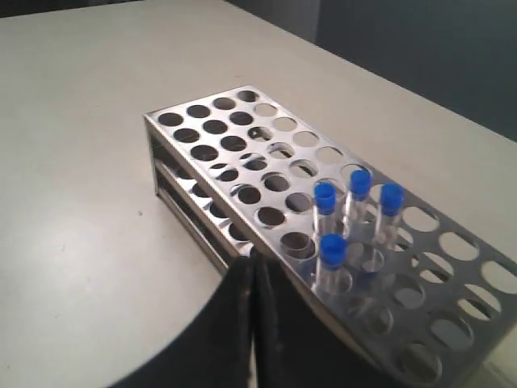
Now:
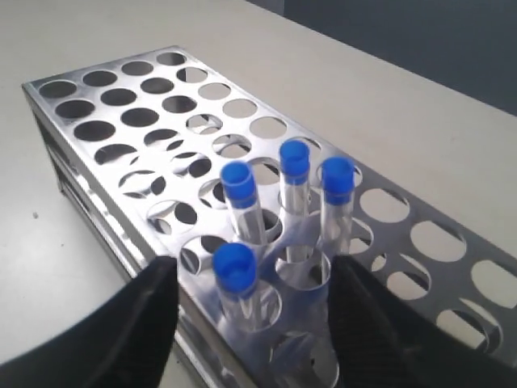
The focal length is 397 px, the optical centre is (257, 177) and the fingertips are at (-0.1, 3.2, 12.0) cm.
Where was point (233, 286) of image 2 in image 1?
[331, 260]
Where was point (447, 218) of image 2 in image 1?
[466, 231]
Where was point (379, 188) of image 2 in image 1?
[415, 206]
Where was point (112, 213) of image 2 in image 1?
[226, 214]
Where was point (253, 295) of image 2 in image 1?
[339, 269]
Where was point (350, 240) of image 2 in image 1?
[394, 243]
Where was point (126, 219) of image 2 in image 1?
[239, 218]
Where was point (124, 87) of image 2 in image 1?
[217, 119]
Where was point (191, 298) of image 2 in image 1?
[292, 271]
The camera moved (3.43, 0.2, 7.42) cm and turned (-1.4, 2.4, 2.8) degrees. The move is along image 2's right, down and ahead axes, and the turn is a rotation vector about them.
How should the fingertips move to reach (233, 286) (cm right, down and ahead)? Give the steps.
Match in image 1: (331, 260)
Lens distortion: small
Without the rotation = (331, 260) rotated by (1.4, -2.4, -2.8) degrees = (317, 246)
Shift in x = 317 − 233 = 84 px
Pixels from centre = 317 − 257 = 60 px
Depth = (focal length × move right − pixels from centre × move ahead) / shift = (397 × 3.43 − 60 × 7.42) / 84 = (1361.71 − 445.2) / 84 = 916.51 / 84 = 10.9 cm
Right of the camera = (x − centre x) × depth / focal length = (233 − 257) × 10.9 / 397 = -0.7 cm
Down from the camera = (y − centre y) × depth / focal length = (286 − 177) × 10.9 / 397 = 3.0 cm
Offset = (right, down, depth) − fingertips = (-0.7, 3.0, 10.9) − (-0.1, 3.2, 12.0) = (-0.6, -0.2, -1.1) cm
Would the fingertips close on that exact spot? yes
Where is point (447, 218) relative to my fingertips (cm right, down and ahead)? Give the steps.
Match in image 1: (466, 231)
Lens distortion: small
Without the rotation = (466, 231) rotated by (1.4, -2.4, -2.8) degrees = (447, 211)
Shift in y = 211 − 218 = -7 px, too small to triangulate
Depth by eye ≈ 17.4 cm
Right of the camera = (x − centre x) × depth / focal length = (447 − 257) × 17.4 / 397 = 8.3 cm
Down from the camera = (y − centre y) × depth / focal length = (218 − 177) × 17.4 / 397 = 1.8 cm
Offset = (right, down, depth) − fingertips = (8.3, 1.8, 17.4) − (-0.1, 3.2, 12.0) = (8.4, -1.4, 5.4) cm
Would the fingertips close on that exact spot? no
